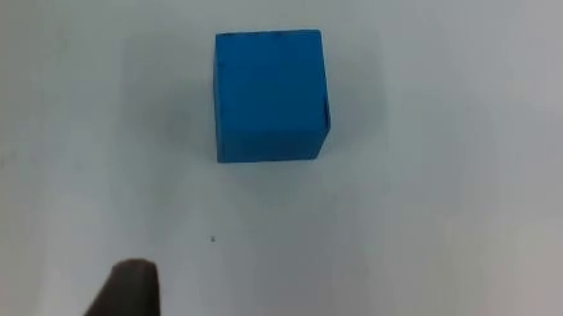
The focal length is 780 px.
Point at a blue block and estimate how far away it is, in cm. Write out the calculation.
Pixel: (270, 80)
Endpoints: (268, 33), (274, 160)
Apparent size = sqrt((274 - 268)**2 + (160 - 33)**2) = 127 px
True size ~ 6.3 cm
Distance = focal length * true size / apparent size = 780 * 6.3 / 127 = 38.7 cm
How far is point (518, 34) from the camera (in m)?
0.422
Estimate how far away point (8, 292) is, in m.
0.370
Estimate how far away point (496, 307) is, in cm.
36.6
